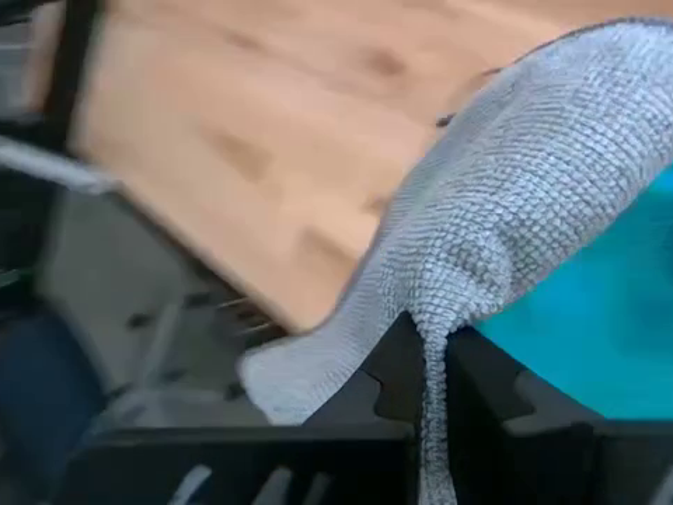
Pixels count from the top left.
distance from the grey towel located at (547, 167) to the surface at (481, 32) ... 27.7 cm.
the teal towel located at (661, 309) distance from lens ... 22.8 cm.
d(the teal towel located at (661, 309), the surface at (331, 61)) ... 32.4 cm.
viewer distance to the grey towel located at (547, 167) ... 9.6 cm.
